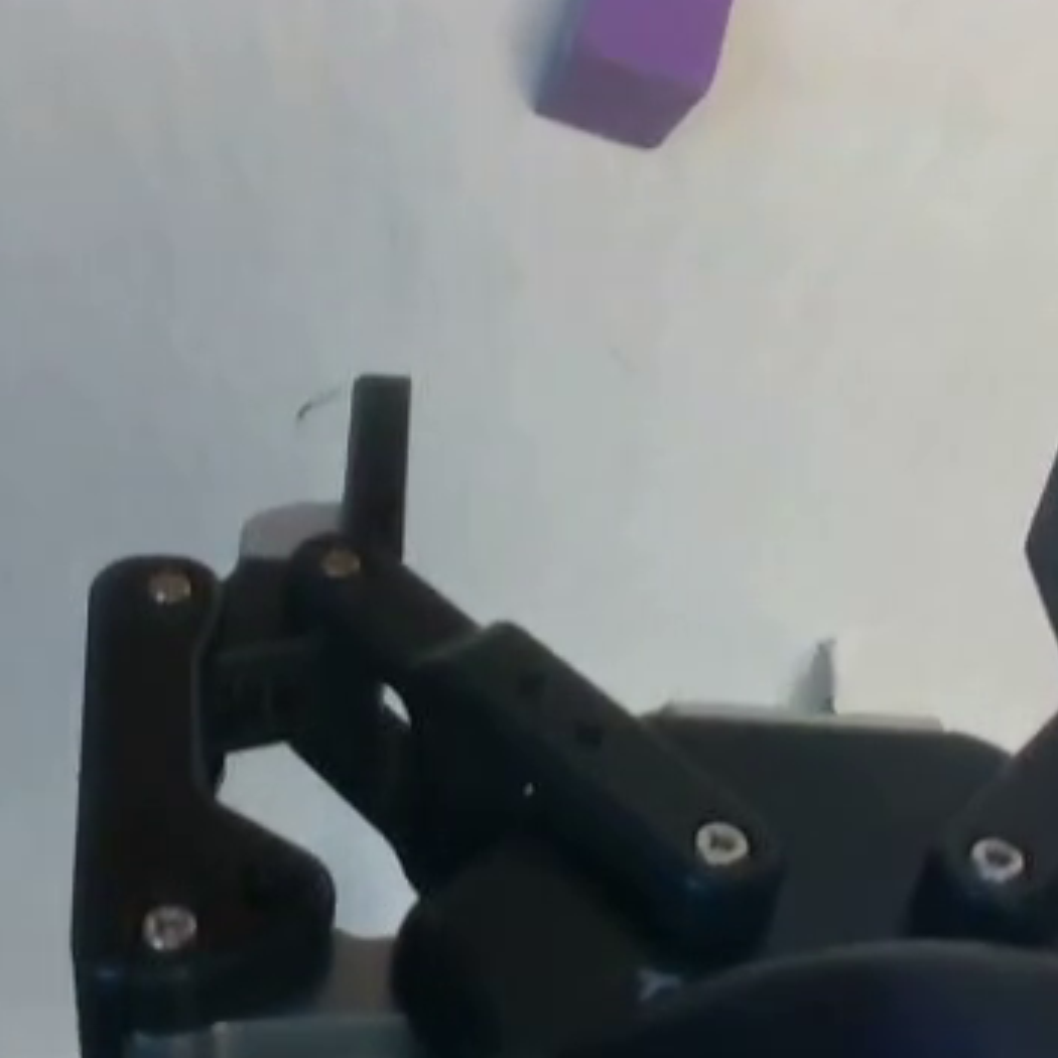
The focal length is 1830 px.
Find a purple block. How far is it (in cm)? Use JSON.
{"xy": [633, 68], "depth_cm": 36.8}
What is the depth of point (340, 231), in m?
0.435
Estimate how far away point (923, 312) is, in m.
0.439
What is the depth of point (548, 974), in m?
0.133
